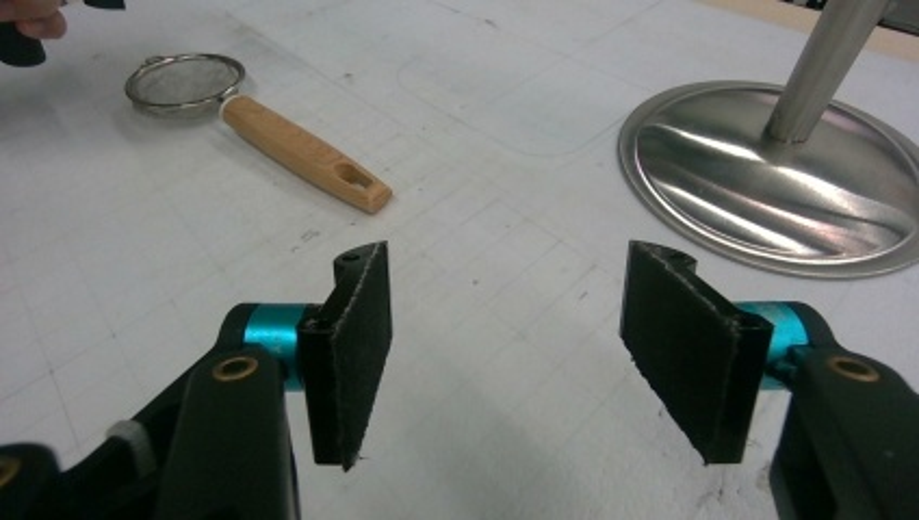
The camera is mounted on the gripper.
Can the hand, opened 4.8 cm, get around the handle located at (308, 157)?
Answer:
yes
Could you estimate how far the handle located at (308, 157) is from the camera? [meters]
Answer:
0.237 m
